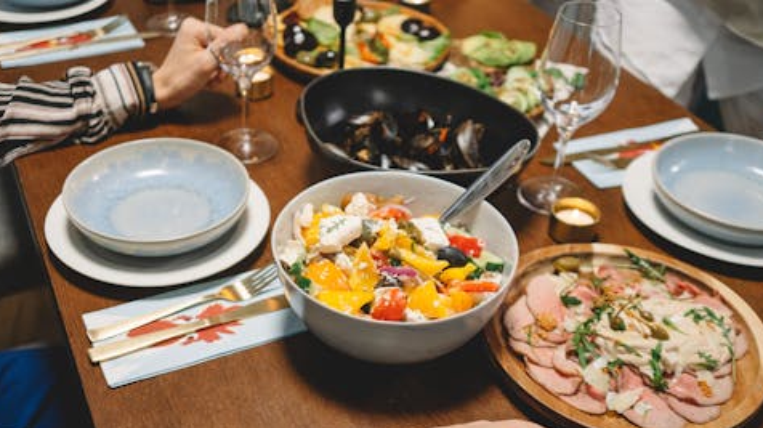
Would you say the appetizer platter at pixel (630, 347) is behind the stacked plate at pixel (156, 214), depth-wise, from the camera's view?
No
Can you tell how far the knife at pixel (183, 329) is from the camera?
1117 millimeters
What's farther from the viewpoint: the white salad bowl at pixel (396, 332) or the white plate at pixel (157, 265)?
The white plate
